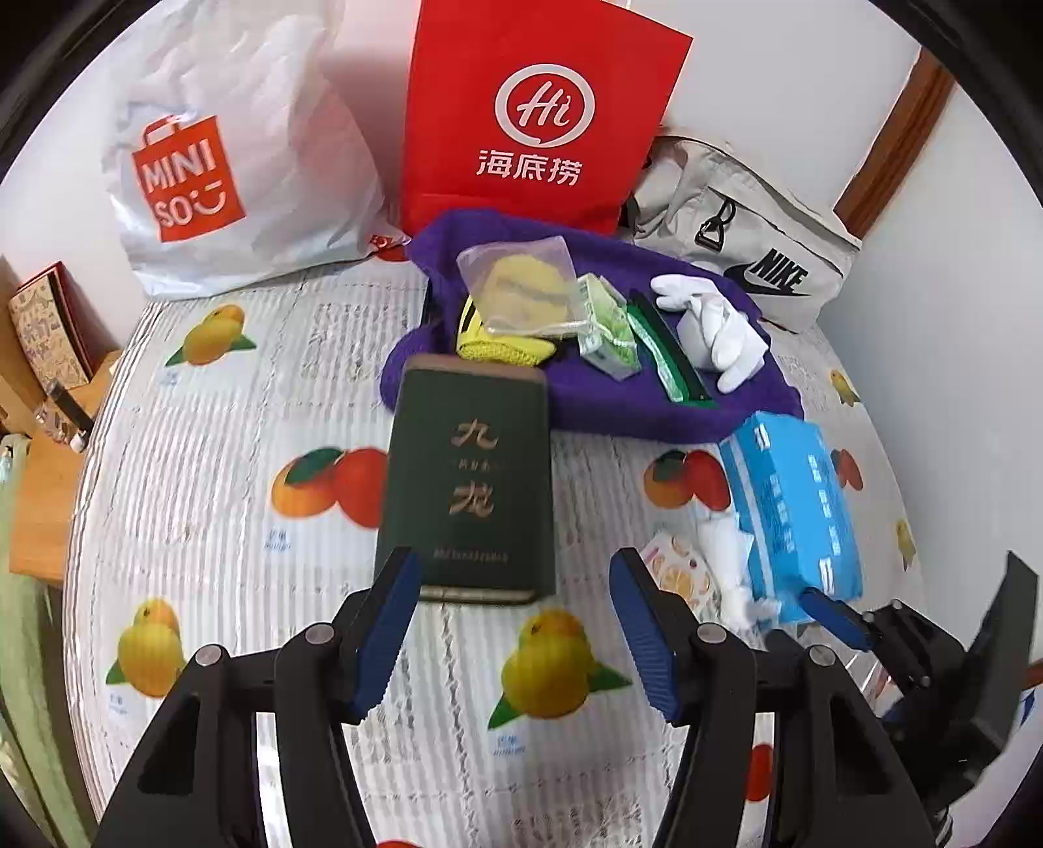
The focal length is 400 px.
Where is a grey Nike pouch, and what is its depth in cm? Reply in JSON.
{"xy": [751, 248], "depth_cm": 34.6}
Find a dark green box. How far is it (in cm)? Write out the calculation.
Pixel: (470, 483)
Endpoints: (387, 473), (552, 487)
Span in pixels = sqrt((552 - 387)**2 + (487 - 473)**2) = 166 px
Real span ~ 7.6 cm
Distance = focal length * real span / span in pixels = 400 * 7.6 / 166 = 18.3 cm
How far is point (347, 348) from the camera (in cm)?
27.3
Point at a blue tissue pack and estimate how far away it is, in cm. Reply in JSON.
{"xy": [796, 507], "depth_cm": 22.6}
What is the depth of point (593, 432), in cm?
28.1
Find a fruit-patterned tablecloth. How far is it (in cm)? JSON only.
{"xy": [228, 456], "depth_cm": 21.5}
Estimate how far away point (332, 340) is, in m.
0.273
